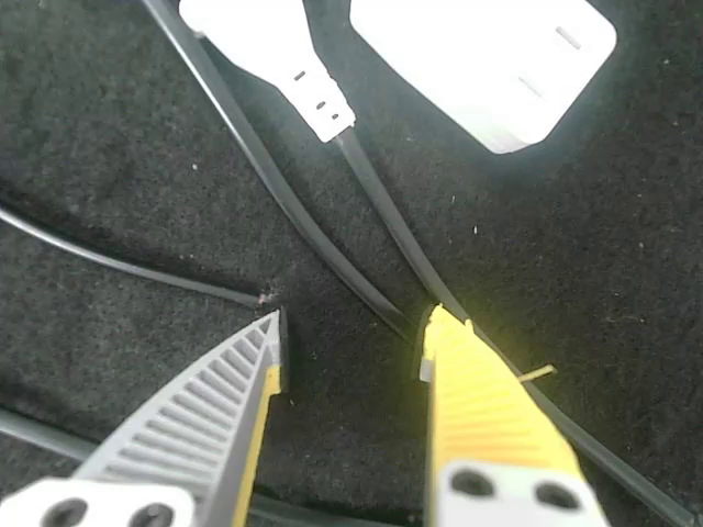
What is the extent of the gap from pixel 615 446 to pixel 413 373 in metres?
0.061

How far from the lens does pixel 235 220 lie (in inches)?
4.51

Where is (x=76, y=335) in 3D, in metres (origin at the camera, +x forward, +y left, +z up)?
(0.116, 0.060, -0.018)

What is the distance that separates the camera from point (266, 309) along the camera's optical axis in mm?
119

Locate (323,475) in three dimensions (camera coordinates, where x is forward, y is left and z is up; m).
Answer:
(0.128, 0.004, -0.056)

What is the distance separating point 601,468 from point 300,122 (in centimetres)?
11.9

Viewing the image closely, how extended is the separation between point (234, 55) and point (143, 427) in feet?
0.239

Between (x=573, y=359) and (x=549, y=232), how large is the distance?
0.034 m

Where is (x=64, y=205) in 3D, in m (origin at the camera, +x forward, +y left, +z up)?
(0.111, 0.060, 0.011)

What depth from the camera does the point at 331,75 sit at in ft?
0.364

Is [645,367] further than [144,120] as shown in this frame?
Yes

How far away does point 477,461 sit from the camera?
74 millimetres

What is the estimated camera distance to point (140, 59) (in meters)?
0.107

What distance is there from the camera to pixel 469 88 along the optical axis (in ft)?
0.320

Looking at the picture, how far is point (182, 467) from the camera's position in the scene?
0.081 metres

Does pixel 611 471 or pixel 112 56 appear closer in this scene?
pixel 112 56

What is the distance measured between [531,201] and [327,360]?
6.3 cm

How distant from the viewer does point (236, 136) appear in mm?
109

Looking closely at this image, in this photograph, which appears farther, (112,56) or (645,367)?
(645,367)

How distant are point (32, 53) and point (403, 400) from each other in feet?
0.377

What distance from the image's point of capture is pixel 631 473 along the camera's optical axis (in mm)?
136
